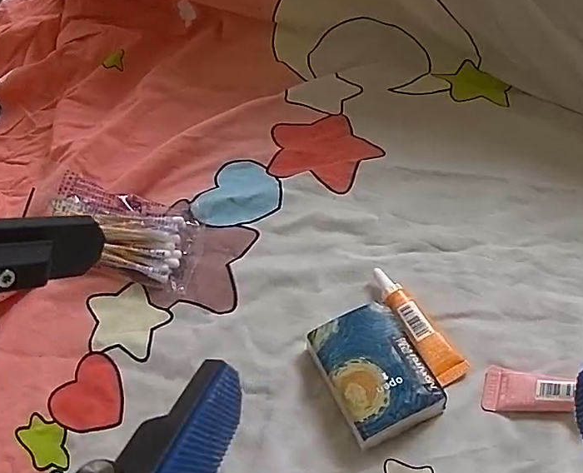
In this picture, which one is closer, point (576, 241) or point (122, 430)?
point (122, 430)

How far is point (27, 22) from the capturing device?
1.613ft

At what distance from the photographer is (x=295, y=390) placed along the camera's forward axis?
253 mm

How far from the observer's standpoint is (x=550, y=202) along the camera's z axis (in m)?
0.310

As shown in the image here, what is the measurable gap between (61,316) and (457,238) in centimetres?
25.1

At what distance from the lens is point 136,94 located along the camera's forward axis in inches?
15.40

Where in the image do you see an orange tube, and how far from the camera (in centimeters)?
(421, 327), 25.5 centimeters

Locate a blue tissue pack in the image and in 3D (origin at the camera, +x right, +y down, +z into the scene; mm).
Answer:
(377, 381), at (38, 68, 229)

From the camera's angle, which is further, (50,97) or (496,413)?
(50,97)

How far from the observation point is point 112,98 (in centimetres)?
41.5

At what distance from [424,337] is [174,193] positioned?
0.631 feet

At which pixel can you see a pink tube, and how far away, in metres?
(530, 387), 0.230 metres

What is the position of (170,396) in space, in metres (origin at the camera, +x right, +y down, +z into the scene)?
(-0.067, 0.083, 0.258)

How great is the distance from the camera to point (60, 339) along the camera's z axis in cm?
28.6

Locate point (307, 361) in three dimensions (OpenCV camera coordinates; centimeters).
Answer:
(0.7, 6.5, 26.2)

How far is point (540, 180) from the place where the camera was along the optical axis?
32.4 centimetres

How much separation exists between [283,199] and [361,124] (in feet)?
0.305

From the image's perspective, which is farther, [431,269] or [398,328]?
[431,269]

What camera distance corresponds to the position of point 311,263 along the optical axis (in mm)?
301

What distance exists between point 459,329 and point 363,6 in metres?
0.287
